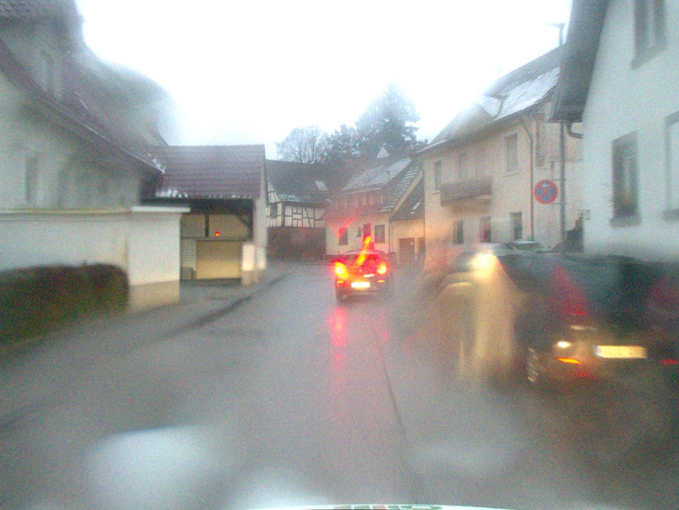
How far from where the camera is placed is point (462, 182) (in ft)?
113

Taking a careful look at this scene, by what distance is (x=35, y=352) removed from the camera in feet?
35.7

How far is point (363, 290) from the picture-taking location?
19709mm

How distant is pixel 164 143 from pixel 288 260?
96.0 feet

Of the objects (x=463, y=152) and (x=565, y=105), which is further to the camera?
(x=463, y=152)

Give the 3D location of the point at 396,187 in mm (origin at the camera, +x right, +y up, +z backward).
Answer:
(4581, 5182, -54905)

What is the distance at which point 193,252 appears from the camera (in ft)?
100

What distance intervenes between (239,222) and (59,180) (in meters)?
11.8

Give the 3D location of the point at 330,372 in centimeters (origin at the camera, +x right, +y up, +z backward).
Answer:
(-11, -141, -864)

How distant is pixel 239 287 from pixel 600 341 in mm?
21328

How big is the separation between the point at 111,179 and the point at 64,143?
4.48m

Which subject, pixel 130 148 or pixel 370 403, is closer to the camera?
pixel 370 403

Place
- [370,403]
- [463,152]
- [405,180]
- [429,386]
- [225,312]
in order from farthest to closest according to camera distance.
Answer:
[405,180] → [463,152] → [225,312] → [429,386] → [370,403]

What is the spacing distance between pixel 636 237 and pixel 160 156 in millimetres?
21993

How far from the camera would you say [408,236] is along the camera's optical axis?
5178 centimetres

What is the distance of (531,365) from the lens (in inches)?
297

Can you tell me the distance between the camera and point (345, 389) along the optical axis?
7.70m

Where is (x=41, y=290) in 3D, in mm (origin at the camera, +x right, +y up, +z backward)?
(-4876, -558, -11317)

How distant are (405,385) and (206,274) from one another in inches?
1001

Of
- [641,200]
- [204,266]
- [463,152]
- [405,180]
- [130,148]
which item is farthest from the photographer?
[405,180]

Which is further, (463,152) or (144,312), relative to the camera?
(463,152)

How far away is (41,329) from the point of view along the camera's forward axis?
36.4 ft

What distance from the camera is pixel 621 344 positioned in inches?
287
